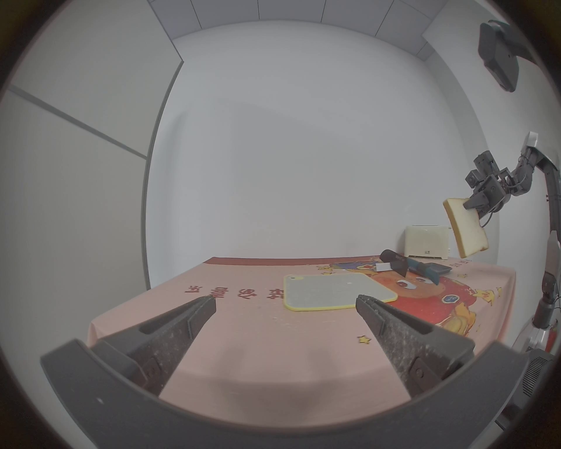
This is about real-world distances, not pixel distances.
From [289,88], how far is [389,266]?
102.3cm

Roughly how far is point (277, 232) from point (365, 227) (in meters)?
0.436

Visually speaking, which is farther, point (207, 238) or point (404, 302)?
point (207, 238)

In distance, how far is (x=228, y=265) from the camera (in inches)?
22.09

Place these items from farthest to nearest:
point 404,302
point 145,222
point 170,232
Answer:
point 170,232, point 145,222, point 404,302

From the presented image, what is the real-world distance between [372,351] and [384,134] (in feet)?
3.365

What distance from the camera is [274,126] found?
701mm

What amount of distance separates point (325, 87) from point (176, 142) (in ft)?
3.054

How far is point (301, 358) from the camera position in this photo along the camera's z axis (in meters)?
0.146

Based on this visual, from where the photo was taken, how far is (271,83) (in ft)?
2.304

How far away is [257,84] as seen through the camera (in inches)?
27.54

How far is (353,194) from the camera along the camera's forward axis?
710mm

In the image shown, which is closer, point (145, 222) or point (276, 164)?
point (145, 222)

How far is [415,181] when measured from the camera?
722mm

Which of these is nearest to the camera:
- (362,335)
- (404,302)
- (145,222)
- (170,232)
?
(362,335)

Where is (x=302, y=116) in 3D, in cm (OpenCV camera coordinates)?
(10.7, -57.4, 70.5)

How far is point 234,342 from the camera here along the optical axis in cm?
17.0

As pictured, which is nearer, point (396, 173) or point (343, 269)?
point (343, 269)

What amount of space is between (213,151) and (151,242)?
1.957 feet

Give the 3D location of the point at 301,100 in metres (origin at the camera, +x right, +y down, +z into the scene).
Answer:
(0.111, -0.697, 0.706)

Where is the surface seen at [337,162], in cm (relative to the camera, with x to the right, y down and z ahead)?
(27.9, -31.3, 70.9)

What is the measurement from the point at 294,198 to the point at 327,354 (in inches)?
24.41

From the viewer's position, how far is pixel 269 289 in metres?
0.355
